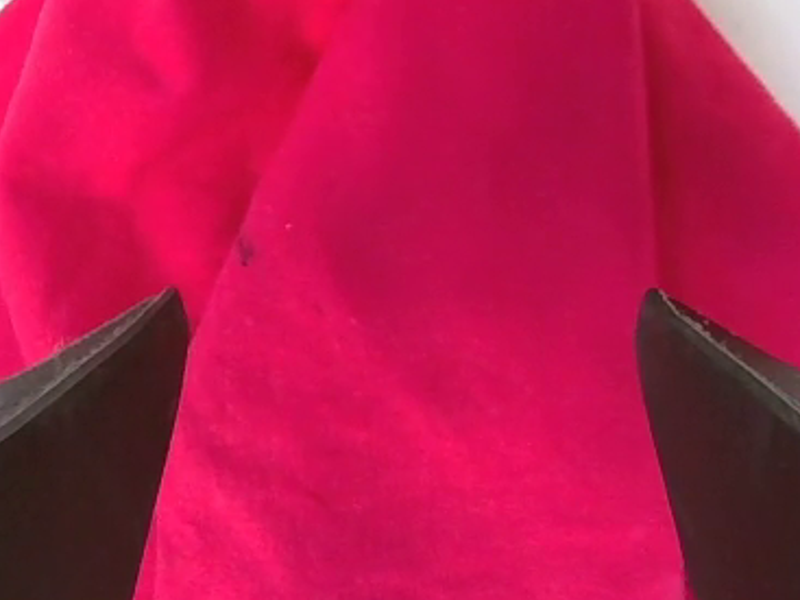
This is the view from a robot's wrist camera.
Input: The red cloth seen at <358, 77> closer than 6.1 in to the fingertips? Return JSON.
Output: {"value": true}
